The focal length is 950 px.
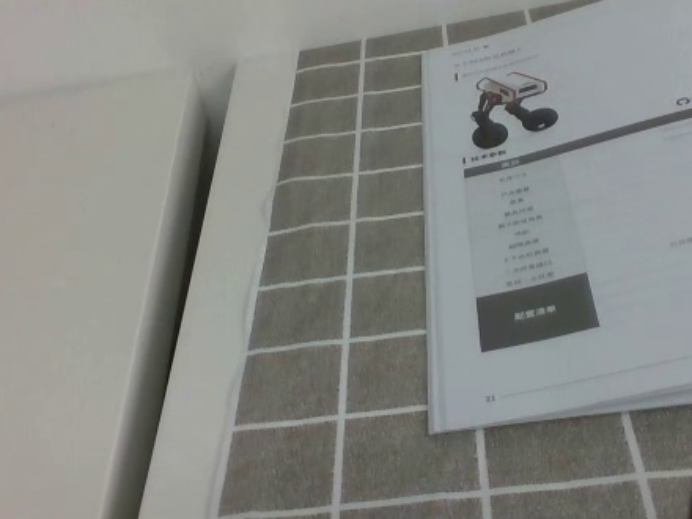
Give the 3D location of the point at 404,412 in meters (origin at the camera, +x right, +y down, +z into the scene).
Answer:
(0.021, 0.056, 0.342)

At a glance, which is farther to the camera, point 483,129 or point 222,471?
point 483,129

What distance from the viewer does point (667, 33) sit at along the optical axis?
1.586 feet

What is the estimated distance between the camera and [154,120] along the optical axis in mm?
569

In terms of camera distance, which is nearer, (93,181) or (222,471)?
(222,471)

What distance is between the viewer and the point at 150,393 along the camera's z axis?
0.40 m

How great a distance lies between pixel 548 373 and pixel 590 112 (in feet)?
0.56

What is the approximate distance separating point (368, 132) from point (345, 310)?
0.458 ft

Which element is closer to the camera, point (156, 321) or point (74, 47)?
point (156, 321)

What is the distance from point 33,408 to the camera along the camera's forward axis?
0.39m

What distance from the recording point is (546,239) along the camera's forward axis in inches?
15.54

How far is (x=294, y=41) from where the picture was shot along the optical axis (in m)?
0.58

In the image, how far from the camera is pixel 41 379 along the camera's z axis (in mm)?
404

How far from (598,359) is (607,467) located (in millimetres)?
45

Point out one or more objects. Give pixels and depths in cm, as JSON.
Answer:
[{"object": "white ledge", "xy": [33, 371], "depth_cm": 40.8}, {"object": "dark corner square", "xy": [535, 320], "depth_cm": 36.1}]

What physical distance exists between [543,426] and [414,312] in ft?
0.27

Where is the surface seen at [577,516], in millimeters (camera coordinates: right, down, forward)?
(72, 80, 292)

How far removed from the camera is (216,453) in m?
0.35
